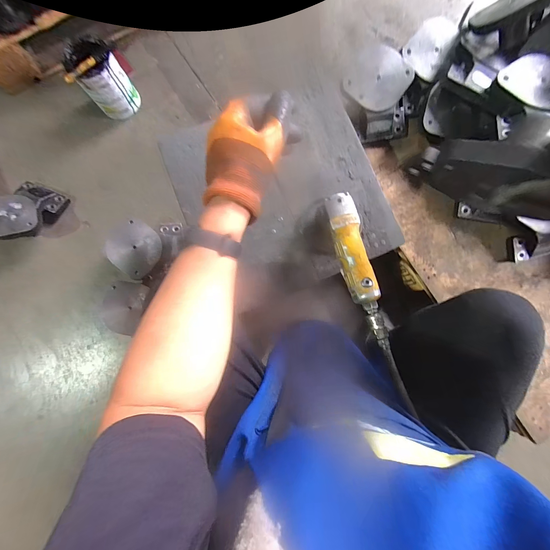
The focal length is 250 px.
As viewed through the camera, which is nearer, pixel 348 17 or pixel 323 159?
pixel 323 159

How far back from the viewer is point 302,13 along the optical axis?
2.701 feet

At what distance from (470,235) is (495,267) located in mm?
99

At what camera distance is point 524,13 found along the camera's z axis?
53.7 cm

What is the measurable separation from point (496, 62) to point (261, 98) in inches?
27.26

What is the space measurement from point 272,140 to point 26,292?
953 millimetres

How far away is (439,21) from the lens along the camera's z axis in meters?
0.607

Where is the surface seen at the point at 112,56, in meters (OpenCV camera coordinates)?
(-0.438, -0.588, 0.681)

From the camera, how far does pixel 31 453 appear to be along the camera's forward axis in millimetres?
712

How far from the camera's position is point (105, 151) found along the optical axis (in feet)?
2.642

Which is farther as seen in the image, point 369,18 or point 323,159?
point 369,18

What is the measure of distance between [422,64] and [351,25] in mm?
430

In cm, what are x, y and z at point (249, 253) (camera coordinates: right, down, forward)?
(-4.5, -3.8, 45.4)

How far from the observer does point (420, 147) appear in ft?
2.134

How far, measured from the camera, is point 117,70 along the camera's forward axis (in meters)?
0.703

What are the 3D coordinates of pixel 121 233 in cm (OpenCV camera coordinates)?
(-40.9, -11.0, 67.3)

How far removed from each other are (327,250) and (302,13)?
2.923ft

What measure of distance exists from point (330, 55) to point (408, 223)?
0.643m

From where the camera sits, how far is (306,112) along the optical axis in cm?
48.8

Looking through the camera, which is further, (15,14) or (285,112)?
(15,14)

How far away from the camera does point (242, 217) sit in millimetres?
247

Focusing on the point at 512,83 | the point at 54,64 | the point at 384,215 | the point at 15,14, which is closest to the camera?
the point at 384,215

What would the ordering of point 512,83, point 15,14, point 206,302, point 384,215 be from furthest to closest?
point 15,14 > point 512,83 > point 384,215 > point 206,302
